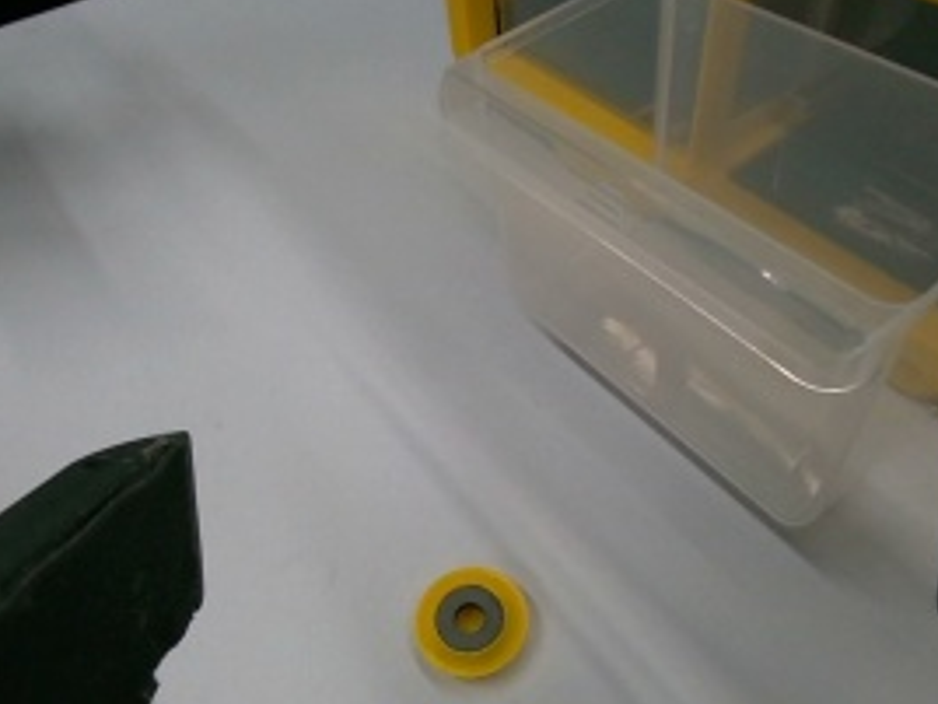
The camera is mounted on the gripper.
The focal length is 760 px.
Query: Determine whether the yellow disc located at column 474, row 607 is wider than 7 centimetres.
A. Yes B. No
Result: B
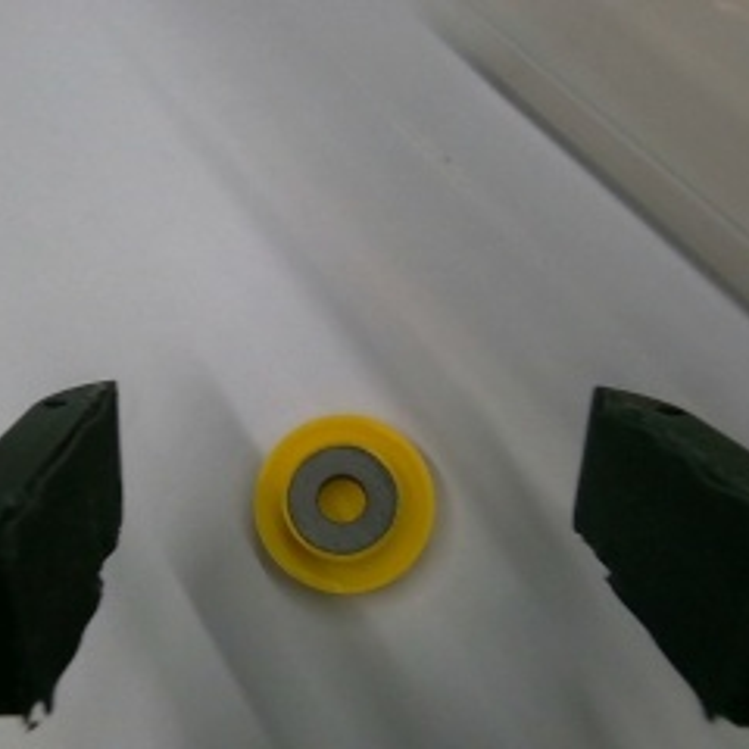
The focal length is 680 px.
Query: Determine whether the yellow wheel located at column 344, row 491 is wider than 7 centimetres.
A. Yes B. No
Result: B
